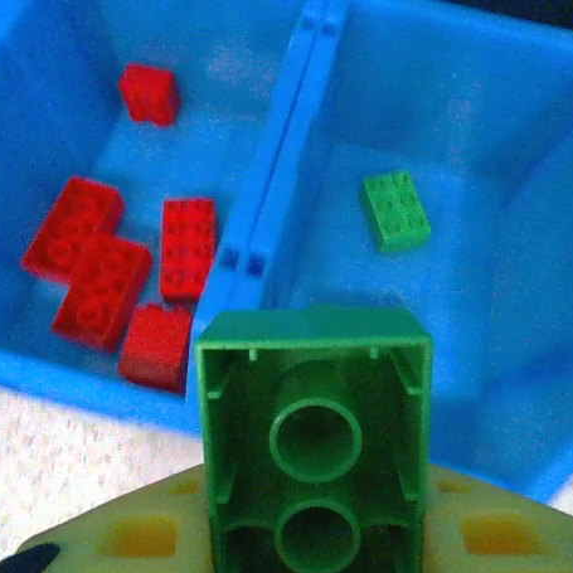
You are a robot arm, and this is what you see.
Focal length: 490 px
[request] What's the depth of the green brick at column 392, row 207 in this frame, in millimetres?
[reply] 314 millimetres
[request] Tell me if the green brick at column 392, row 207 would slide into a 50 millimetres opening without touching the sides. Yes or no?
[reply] Yes
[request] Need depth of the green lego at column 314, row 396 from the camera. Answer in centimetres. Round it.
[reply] 7 centimetres
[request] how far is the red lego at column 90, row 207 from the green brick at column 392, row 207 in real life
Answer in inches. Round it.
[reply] 7 inches
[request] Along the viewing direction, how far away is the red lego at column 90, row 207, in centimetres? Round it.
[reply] 30 centimetres
